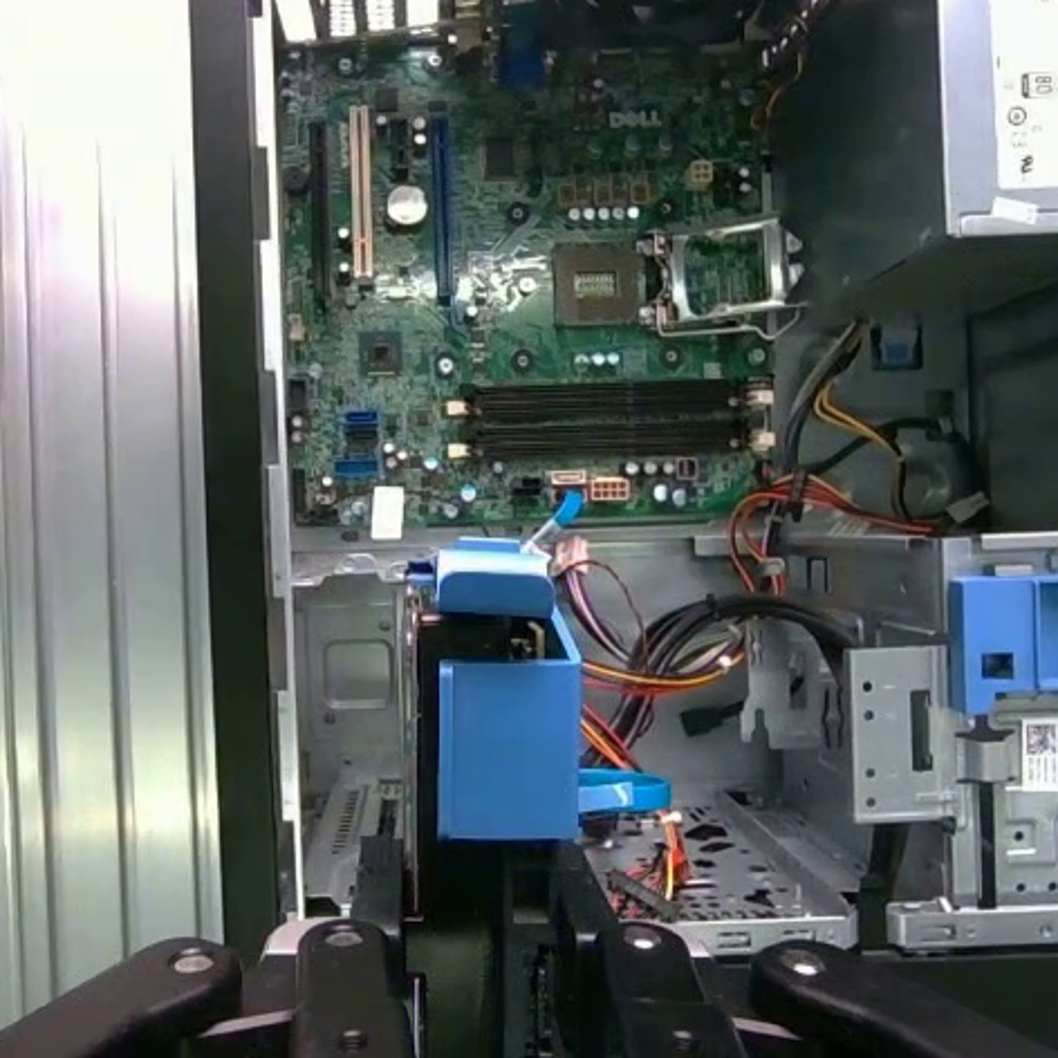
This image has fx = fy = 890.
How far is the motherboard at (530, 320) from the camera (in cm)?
45.0
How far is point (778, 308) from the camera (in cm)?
42.7
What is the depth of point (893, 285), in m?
0.37
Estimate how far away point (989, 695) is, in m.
0.29
